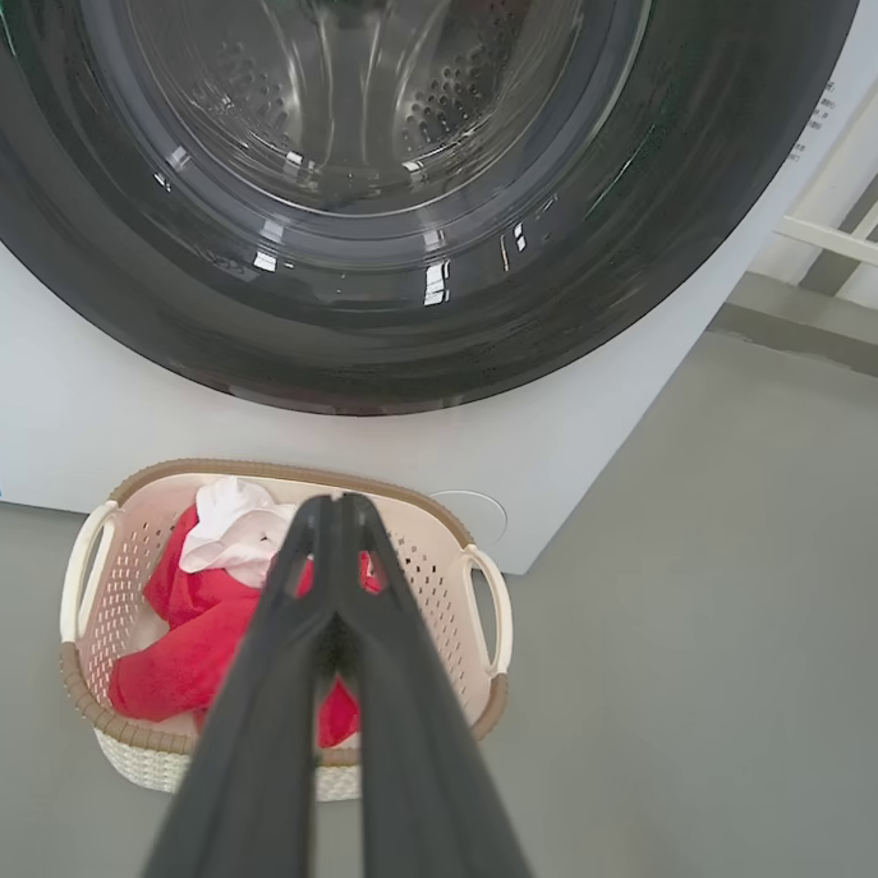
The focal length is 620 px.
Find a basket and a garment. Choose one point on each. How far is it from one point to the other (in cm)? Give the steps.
Basket: at (109, 620), depth ≈ 44.9 cm
Garment: at (234, 541), depth ≈ 45.6 cm
Difference across the image ≈ 10.7 cm
Depth difference = 45.6 - 44.9 = 0.7 cm
Total distance = √(difference across the image² + depth difference²) = √(10.7² + 0.7²) = 10.7 cm
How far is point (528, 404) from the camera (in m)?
0.486
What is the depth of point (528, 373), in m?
0.438
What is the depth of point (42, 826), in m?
0.403
